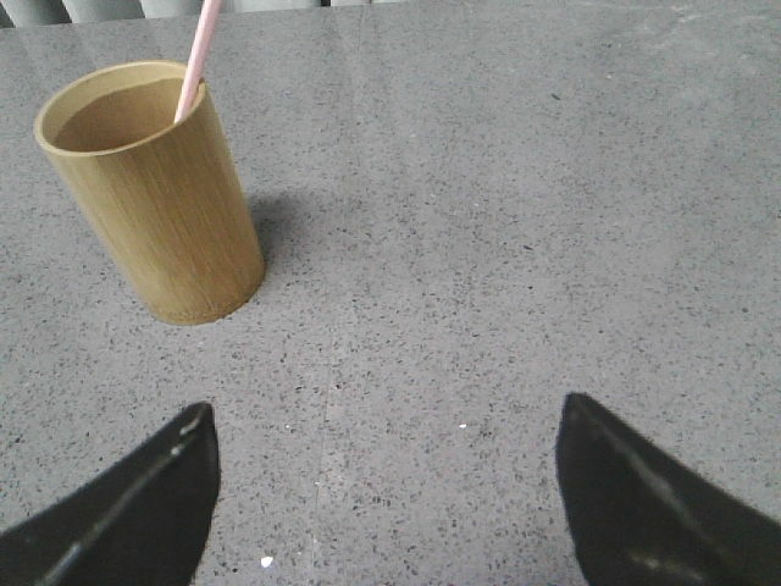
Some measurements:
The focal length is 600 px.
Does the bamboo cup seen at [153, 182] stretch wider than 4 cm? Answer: Yes.
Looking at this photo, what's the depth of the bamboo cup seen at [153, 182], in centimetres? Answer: 27.9
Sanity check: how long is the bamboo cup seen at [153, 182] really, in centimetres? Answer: 14.5
